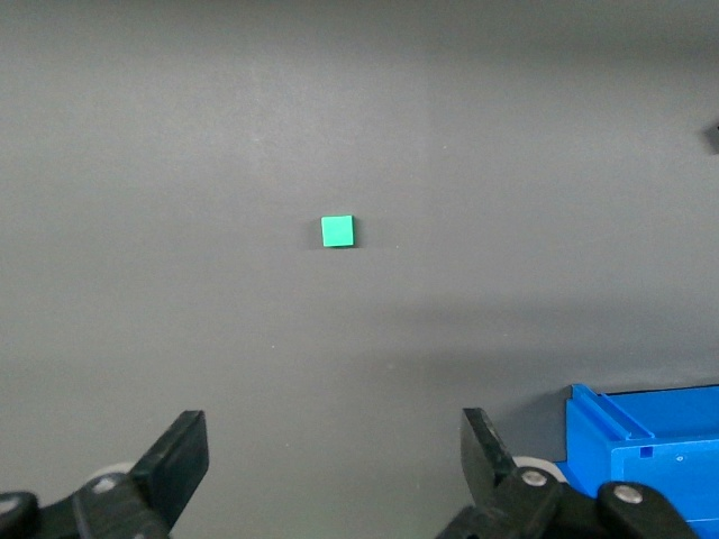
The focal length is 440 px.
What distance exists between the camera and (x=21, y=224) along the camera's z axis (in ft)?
1.839

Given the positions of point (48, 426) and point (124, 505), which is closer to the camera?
point (124, 505)

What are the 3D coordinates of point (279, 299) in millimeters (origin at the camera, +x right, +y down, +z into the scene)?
(-110, 33, 573)

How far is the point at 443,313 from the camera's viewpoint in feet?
1.884

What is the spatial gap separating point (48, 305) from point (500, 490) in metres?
0.657

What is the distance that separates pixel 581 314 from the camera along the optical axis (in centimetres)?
57.3

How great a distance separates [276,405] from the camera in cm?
59.7

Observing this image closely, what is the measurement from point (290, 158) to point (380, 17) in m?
0.199

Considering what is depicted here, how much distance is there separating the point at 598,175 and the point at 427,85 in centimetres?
24.3

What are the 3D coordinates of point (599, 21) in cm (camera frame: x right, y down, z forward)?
(28.3, -30.3, 51.7)

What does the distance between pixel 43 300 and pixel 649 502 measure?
2.258 feet

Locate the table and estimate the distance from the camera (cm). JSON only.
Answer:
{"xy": [334, 460], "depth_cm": 60.9}

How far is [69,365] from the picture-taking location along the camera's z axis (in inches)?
23.26

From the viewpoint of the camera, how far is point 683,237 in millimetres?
558

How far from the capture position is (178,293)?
0.573 meters

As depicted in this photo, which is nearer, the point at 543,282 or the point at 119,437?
the point at 543,282

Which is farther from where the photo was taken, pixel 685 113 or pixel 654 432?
pixel 685 113

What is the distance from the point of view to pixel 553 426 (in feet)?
1.964
